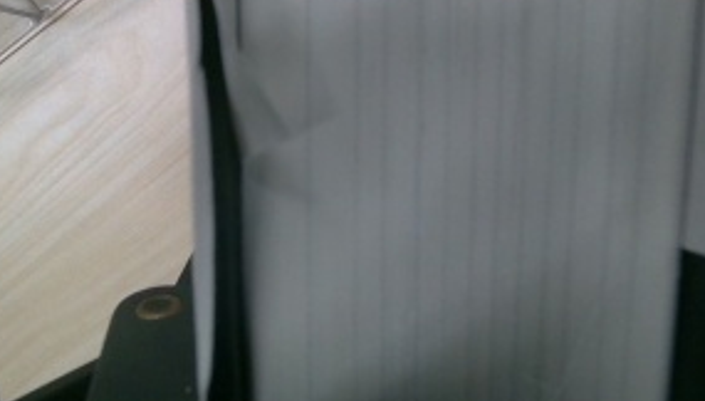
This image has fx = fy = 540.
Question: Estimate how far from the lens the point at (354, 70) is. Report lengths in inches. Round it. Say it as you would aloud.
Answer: Two inches

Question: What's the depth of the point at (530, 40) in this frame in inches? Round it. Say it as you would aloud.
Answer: Two inches

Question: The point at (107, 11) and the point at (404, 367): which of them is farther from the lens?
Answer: The point at (107, 11)

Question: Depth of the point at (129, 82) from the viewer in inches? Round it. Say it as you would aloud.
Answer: Ten inches

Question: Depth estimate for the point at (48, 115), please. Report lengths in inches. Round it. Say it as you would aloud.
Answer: Ten inches

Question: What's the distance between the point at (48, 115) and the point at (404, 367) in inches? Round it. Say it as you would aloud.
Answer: Ten inches

